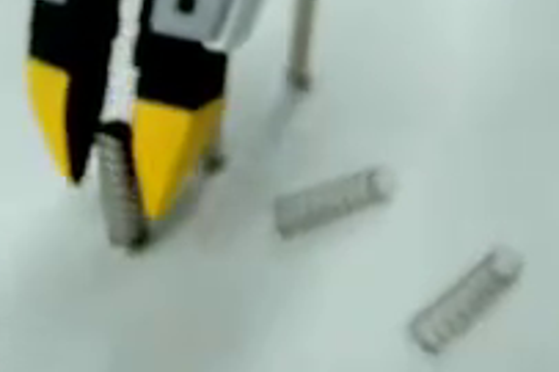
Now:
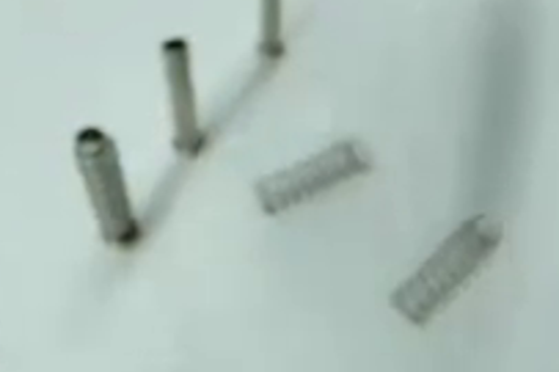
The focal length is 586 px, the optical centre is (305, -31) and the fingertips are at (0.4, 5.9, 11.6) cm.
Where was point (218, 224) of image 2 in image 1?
[234, 240]
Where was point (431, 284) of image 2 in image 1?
[447, 317]
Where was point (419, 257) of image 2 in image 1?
[436, 290]
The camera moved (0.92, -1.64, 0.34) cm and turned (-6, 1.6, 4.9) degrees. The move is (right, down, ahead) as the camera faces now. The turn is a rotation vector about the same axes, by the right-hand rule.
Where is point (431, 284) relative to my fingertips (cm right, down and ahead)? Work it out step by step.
Match in image 1: (447, 317)
Lens distortion: too large to triangulate
Estimated depth ~ 19.6 cm
Right of the camera ~ 4.8 cm
Down from the camera ~ 12.0 cm
Offset = (right, down, depth) - fingertips = (4.8, 12.0, 19.6) - (0.4, 5.9, 11.6) = (4.4, 6.1, 8.0) cm
Between the fingers? no
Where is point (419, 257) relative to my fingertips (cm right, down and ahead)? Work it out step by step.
Match in image 1: (436, 290)
Lens distortion: too large to triangulate
Estimated depth ~ 20.8 cm
Right of the camera ~ 4.5 cm
Down from the camera ~ 11.4 cm
Offset = (right, down, depth) - fingertips = (4.5, 11.4, 20.8) - (0.4, 5.9, 11.6) = (4.1, 5.5, 9.2) cm
Between the fingers? no
